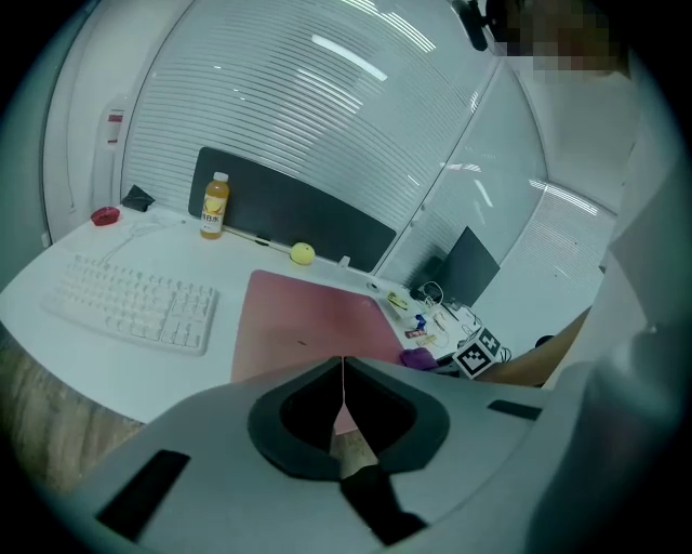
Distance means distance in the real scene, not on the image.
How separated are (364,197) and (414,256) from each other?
0.443 meters

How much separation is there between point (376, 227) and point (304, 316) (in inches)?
18.31

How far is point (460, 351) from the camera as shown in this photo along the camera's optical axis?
0.895ft

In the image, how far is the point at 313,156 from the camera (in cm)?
47.3

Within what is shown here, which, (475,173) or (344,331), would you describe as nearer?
(344,331)

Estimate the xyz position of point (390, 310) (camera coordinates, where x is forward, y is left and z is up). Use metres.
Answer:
(0.623, -0.189, -0.126)

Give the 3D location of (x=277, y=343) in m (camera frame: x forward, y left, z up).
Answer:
(0.285, 0.124, -0.124)

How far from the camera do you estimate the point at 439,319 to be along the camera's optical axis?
0.781 metres

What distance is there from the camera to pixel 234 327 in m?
0.263

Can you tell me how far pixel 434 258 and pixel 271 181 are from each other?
87.9cm

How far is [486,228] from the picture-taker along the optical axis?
88.2cm

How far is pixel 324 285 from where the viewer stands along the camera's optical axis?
0.539 meters

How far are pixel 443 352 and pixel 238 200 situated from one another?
93.0 cm

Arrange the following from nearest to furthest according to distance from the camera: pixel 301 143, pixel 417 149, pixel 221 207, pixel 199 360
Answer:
1. pixel 199 360
2. pixel 221 207
3. pixel 301 143
4. pixel 417 149

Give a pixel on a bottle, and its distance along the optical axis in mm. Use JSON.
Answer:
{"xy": [216, 206], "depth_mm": 365}

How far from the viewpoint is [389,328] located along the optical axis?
0.514 meters

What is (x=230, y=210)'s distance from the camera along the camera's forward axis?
0.465 m

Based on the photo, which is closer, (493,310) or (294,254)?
(294,254)
